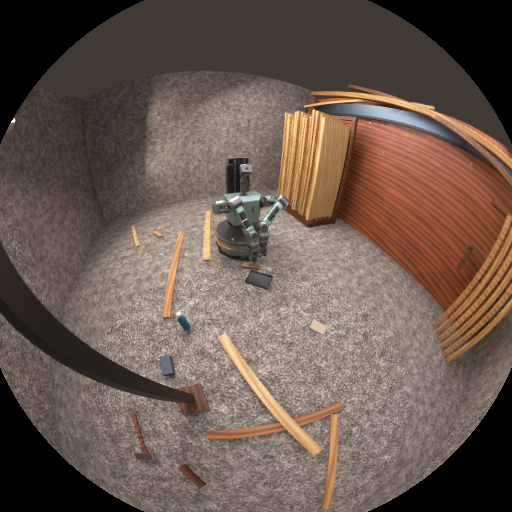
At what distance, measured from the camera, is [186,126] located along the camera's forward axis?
213.3 cm

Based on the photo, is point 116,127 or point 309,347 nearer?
point 309,347

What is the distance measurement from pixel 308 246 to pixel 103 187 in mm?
3647

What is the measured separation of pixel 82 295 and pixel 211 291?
160.4cm

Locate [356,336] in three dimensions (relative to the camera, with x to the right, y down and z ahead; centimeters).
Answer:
(81.4, 65.2, 108.6)

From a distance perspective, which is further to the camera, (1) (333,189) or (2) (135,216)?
(2) (135,216)

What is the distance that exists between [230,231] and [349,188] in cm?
207.7

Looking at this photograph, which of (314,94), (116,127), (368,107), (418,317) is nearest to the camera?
(418,317)

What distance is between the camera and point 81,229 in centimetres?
156.8

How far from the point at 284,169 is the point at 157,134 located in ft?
7.537

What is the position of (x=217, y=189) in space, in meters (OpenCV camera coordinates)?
(-0.778, -1.344, 3.162)

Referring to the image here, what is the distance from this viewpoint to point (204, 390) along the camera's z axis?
78.0cm

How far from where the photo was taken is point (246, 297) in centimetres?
138.7

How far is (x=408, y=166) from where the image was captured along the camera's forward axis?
4.180 ft

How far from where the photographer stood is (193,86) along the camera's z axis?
1.667m

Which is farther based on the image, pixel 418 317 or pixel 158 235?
pixel 158 235

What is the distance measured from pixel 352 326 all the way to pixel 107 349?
203.4 centimetres

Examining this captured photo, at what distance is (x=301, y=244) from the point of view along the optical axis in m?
2.027

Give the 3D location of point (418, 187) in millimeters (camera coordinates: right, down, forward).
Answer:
(1998, -842, 1251)

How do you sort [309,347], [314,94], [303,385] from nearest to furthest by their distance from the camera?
[303,385]
[309,347]
[314,94]

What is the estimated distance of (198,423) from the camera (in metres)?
0.597

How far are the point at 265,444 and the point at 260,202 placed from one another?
1.876 meters

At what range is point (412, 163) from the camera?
47.39 inches
